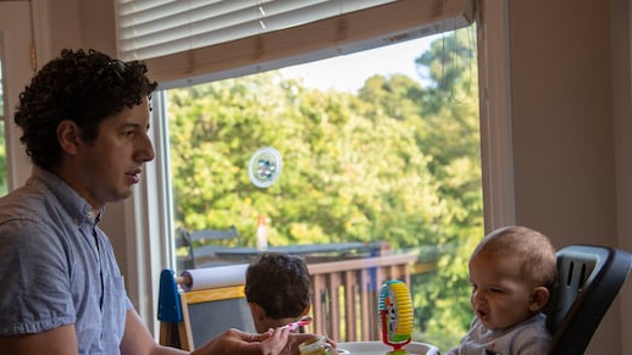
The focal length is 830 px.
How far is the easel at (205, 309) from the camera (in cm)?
275.6
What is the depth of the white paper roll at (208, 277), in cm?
282.6
